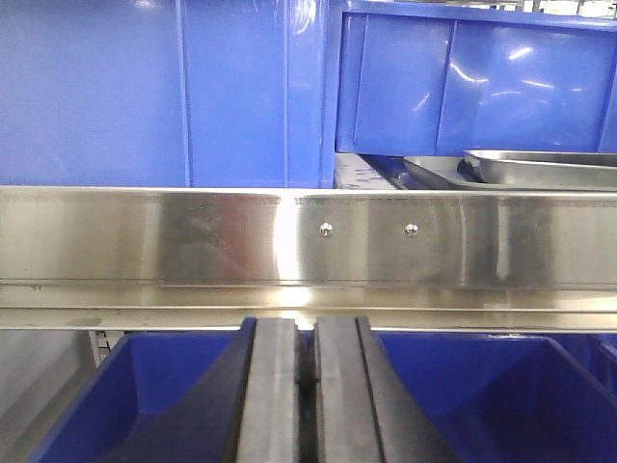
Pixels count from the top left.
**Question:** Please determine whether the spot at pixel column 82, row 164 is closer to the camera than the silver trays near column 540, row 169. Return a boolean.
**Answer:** True

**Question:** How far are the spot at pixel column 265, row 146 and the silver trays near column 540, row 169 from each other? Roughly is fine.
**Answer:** Around 10 in, point to point.

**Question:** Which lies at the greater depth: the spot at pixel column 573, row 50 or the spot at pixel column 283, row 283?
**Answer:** The spot at pixel column 573, row 50, it's more distant.

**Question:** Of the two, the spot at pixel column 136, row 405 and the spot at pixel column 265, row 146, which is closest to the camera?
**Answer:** The spot at pixel column 265, row 146 is closer to the camera.

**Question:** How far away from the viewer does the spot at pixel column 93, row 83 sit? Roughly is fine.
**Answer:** Approximately 12 in.

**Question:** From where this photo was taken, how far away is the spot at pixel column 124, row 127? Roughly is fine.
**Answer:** The camera is 12 in from the spot at pixel column 124, row 127.

